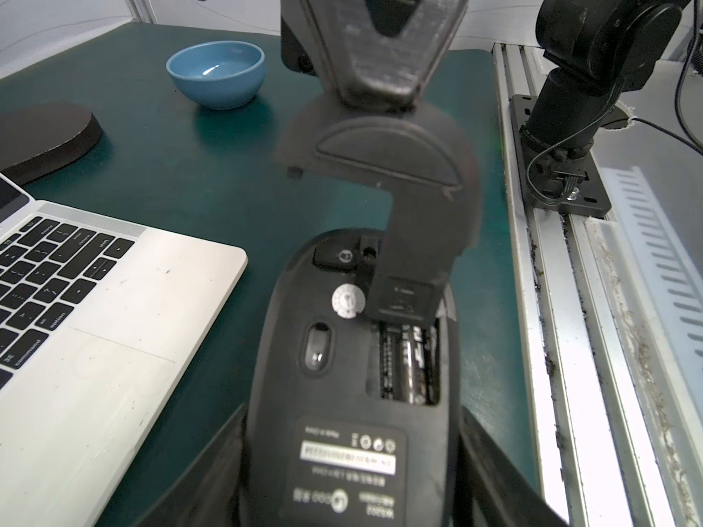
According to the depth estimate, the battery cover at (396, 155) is 6 cm from the camera.
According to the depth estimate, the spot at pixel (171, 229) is 25 cm from the camera.
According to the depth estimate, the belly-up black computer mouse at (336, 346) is 8 cm from the camera.
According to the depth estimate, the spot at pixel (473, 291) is 21 cm from the camera.
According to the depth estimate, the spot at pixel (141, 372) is 17 cm from the camera.
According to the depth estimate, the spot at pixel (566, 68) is 26 cm from the camera.
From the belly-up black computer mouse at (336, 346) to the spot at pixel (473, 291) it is 17 cm.
